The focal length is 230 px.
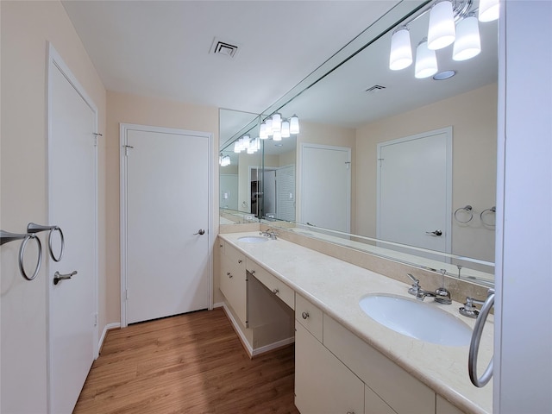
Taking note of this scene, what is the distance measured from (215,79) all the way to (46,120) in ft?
4.49

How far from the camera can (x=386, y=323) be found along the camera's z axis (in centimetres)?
109

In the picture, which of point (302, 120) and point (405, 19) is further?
point (302, 120)

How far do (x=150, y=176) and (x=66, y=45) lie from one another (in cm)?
129

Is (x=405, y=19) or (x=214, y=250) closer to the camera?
(x=405, y=19)

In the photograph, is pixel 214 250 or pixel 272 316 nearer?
pixel 272 316

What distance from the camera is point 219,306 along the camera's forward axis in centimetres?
287

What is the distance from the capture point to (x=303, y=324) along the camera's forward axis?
1.19 m

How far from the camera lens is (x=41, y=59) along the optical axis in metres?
1.08

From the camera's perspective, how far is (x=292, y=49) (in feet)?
5.53

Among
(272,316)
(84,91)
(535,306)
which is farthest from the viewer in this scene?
(272,316)

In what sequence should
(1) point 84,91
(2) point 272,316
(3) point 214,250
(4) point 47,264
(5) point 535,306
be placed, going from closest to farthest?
(5) point 535,306
(4) point 47,264
(1) point 84,91
(2) point 272,316
(3) point 214,250

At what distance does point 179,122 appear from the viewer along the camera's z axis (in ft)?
8.59

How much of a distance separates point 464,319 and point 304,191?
162 cm

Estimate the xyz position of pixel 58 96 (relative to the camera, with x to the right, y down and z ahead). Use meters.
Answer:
(-1.16, -0.59, 1.24)

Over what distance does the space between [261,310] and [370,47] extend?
7.04ft

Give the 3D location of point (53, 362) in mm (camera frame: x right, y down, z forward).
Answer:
(-1114, 781, 1172)

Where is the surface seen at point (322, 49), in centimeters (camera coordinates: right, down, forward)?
(33, -113, 168)

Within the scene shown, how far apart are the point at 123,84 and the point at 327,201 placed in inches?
86.4

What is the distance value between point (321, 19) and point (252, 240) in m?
2.09

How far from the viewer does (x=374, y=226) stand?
1.58 metres

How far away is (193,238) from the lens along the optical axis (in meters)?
2.70

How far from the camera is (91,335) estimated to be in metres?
1.85
